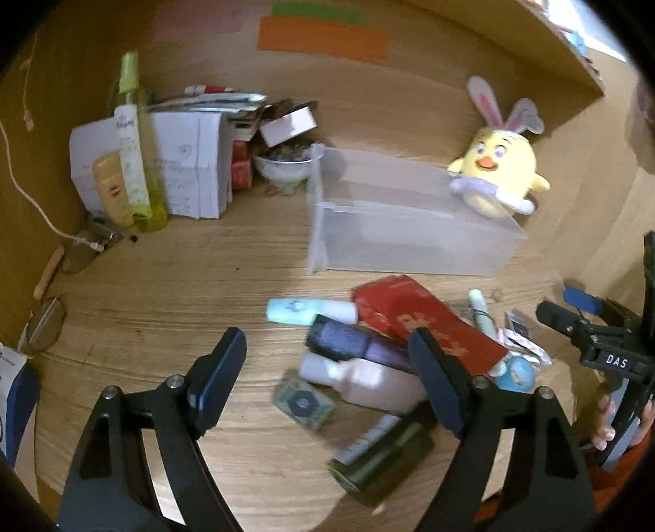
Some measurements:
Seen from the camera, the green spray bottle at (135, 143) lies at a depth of 7.1 inches.
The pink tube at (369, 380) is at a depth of 6.2 inches.
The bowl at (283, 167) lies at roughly 12.4 inches from the camera.
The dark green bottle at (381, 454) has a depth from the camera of 4.1 inches.
